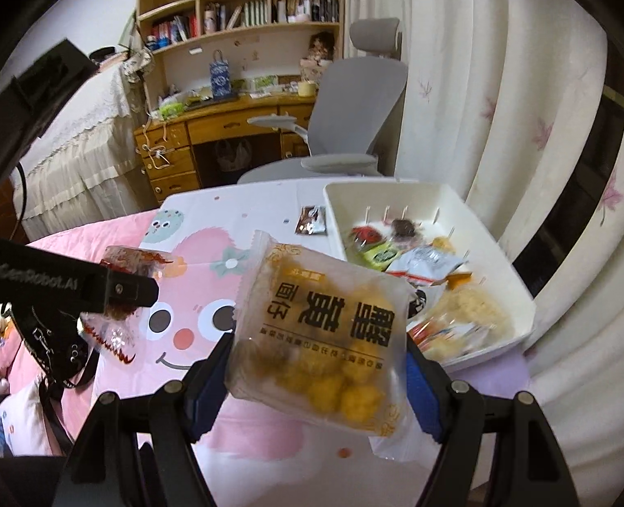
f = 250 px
Q1. Quick one: depth of the red packet at (133, 257)?
A1. The red packet at (133, 257) sits about 12.9 centimeters away.

Q2. Which object lies further away from the lens, the wooden desk at (217, 123) or the grey chair at (356, 103)?
A2. The wooden desk is more distant.

Q3. Need to know the nearer one: pixel (248, 431) or pixel (271, 301).
A3. Pixel (271, 301) is closer to the camera.

Q4. What's the extra depth of pixel (446, 192) beyond pixel (347, 425)?
A4. Pixel (446, 192) sits 34.0 centimeters further back.

Q5. Does pixel (239, 134) appear closer to the camera than pixel (184, 329) in this picture? Yes or no?
A5. no

